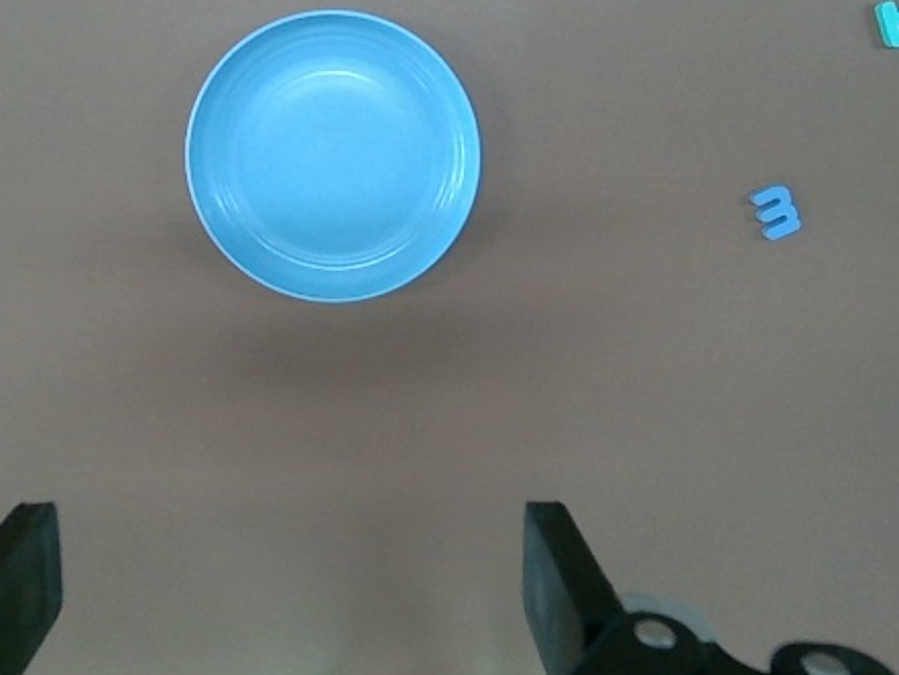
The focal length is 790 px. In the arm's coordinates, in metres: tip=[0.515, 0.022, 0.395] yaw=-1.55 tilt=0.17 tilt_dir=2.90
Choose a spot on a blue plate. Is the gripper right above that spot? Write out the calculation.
Blue plate: at (330, 151)
Where the gripper would land: (353, 167)
Offset right in the image ≈ -0.016 m
Offset up in the image ≈ 0.011 m
Image right, in the arm's axes = (cos(yaw), sin(yaw)) = (cos(-1.55), sin(-1.55)) = (0.021, -1.000)
Image up, in the arm's axes = (-sin(yaw), cos(yaw)) = (1.000, 0.021)
Move = offset right × image right + offset up × image up = -0.016 × (0.021, -1.000) + 0.011 × (1.000, 0.021) = (0.011, 0.016) m
Target = tip + move = (0.515, 0.022) + (0.011, 0.016) = (0.526, 0.038) m
Distance to move = √(0.011² + 0.016²) = 0.019 m
Lined up (within 0.02 m)? 0.019 < 0.02, so yes
